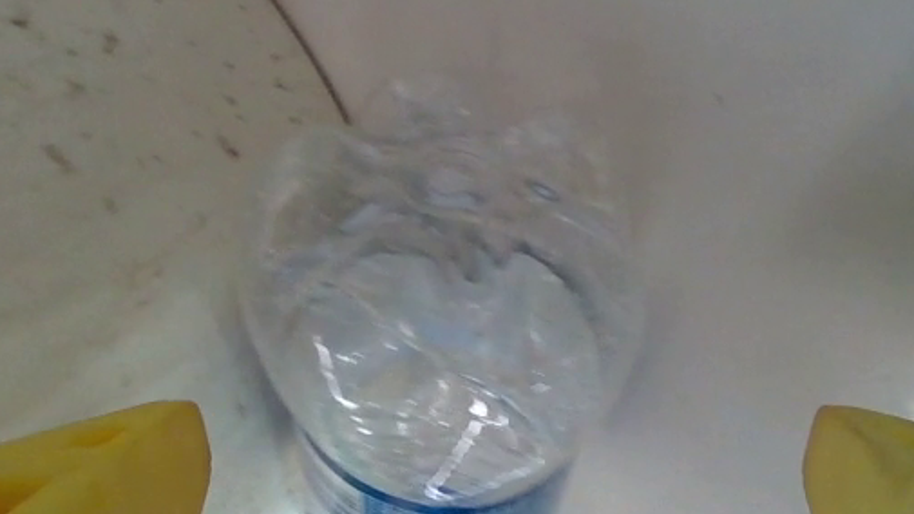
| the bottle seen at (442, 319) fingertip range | 2 cm |
